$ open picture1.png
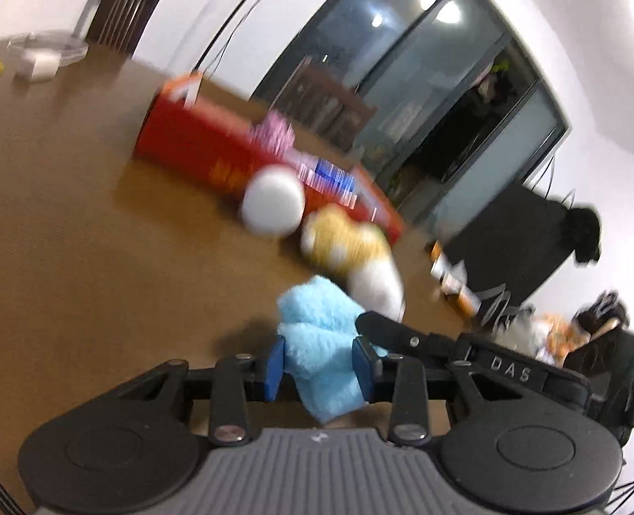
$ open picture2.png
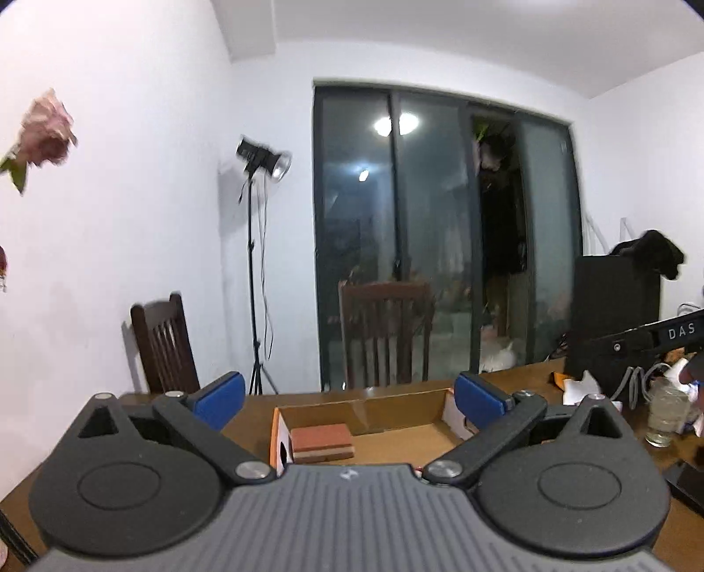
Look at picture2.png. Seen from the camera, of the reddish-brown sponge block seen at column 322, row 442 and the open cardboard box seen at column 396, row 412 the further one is the open cardboard box.
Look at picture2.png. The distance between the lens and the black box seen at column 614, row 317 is 551 millimeters.
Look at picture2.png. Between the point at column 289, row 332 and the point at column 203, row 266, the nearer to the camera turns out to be the point at column 203, row 266.
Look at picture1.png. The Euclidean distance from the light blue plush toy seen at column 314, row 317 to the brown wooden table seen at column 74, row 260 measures 149 millimeters.
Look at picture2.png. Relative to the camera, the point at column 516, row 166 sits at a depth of 2331 millimeters.
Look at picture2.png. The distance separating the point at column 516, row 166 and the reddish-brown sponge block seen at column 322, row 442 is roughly 2672 millimeters.
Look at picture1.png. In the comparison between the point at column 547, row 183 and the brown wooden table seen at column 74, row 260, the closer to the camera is the brown wooden table seen at column 74, row 260.
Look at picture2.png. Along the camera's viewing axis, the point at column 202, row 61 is 1250 millimeters out.
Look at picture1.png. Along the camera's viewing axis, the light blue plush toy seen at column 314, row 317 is 167 millimeters out.
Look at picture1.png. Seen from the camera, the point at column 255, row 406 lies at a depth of 158 millimeters.
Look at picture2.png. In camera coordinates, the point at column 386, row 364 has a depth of 1502 millimeters.
